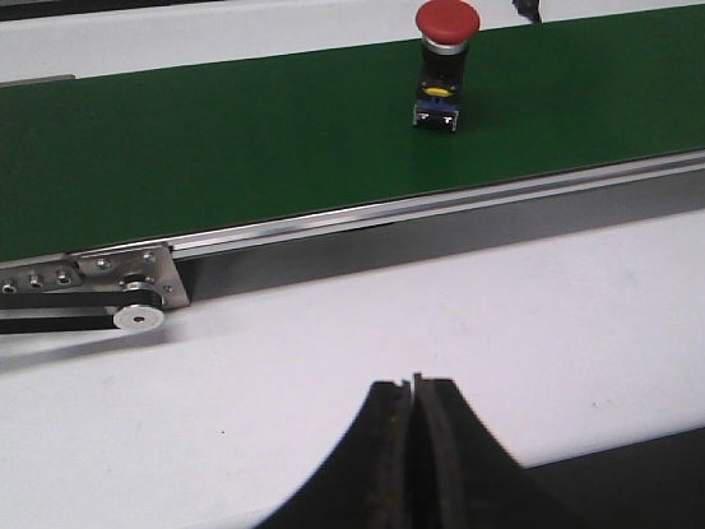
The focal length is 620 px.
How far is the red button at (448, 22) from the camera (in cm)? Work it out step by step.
Real size ≈ 3.6 cm
Edge pixels: (416, 22), (479, 22)
Size in pixels = 479 - 416 = 63 px
Depth = focal length × real size / size in pixels = 620 × 3.6 / 63 = 35.4 cm
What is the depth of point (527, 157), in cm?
40.8
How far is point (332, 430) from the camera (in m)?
0.373
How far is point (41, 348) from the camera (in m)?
0.393
